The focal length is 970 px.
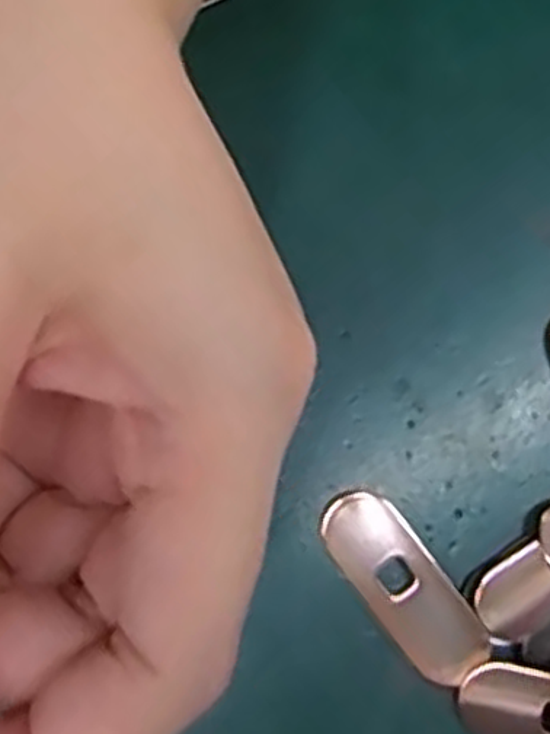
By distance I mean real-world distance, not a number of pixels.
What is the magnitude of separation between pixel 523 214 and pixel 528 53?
0.05 meters

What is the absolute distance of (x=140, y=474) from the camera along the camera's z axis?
0.13 meters

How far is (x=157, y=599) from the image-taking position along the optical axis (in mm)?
124

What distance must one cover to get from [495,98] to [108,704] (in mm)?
195

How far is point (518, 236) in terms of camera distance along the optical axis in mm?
256

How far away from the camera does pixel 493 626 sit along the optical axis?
241 mm

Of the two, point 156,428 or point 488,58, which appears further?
point 488,58

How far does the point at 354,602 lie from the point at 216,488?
0.13m

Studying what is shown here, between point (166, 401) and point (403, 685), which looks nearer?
point (166, 401)

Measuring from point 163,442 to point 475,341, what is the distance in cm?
14.7

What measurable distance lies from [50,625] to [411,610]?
0.12 metres

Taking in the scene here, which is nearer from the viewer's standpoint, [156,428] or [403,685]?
[156,428]

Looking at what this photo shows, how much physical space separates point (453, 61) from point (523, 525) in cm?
12.3

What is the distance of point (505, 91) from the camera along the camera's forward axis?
0.26 meters

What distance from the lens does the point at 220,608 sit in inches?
4.96

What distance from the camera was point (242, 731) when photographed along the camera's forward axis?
0.24 meters

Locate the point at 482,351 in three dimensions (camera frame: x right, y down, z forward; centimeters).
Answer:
(5.3, -0.4, 25.3)

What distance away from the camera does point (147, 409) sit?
12.4cm

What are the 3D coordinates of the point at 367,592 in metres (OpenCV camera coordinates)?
(0.022, 0.053, 0.241)

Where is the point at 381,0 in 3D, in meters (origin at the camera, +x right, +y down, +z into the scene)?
(0.030, -0.102, 0.263)

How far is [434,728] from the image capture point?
0.786ft
